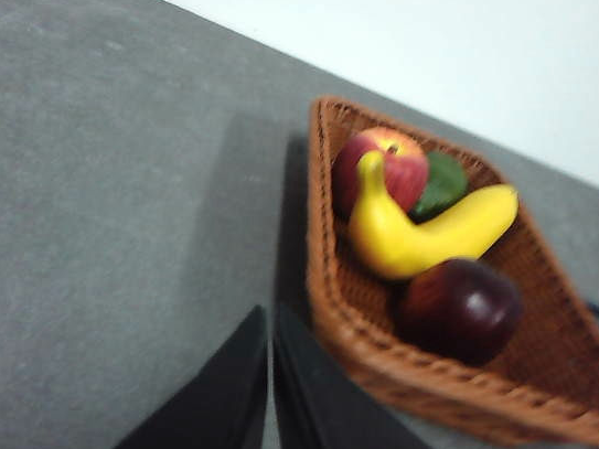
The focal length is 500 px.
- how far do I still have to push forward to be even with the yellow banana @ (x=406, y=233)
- About 18.3 centimeters.
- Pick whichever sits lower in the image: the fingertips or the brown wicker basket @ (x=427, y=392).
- The brown wicker basket @ (x=427, y=392).
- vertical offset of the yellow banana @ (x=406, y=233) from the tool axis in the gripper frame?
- Down 6.0 centimeters.
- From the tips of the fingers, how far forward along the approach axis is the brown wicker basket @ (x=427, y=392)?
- About 9.2 centimeters.
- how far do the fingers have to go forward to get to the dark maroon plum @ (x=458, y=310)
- About 13.3 centimeters.
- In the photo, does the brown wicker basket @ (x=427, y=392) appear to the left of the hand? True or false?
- False.
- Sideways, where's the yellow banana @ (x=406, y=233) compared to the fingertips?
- Right 8.4 centimeters.
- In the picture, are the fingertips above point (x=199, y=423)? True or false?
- True.
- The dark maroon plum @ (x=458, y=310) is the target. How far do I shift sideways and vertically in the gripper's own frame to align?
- Right 10.2 centimeters, down 8.4 centimeters.
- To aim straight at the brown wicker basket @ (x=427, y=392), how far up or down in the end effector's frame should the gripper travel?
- Down 10.3 centimeters.
